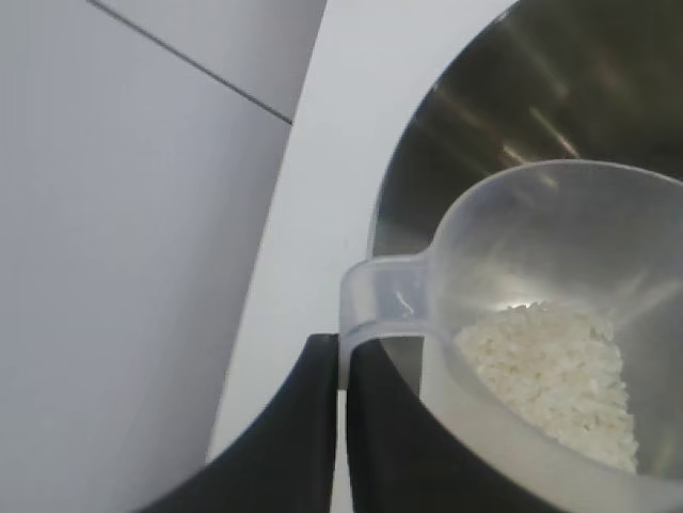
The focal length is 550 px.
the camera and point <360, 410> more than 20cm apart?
no

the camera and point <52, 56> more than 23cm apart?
yes

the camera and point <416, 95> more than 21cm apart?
yes

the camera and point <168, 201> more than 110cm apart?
no

